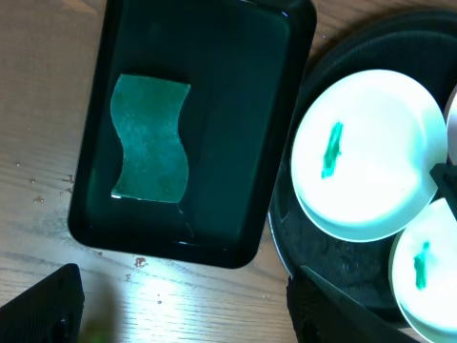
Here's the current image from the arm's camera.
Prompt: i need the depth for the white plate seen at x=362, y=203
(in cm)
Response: 35.8 cm.

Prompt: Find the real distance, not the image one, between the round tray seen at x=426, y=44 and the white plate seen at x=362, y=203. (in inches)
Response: My estimate is 7.5 in.

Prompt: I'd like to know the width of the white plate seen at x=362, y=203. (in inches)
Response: Approximately 7.3 in.

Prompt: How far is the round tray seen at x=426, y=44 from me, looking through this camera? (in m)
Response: The depth is 0.342 m.

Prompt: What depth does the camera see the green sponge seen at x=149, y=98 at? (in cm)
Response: The camera is 28.4 cm from the green sponge seen at x=149, y=98.

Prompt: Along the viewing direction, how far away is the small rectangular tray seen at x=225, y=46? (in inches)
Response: I'd estimate 12.4 in.

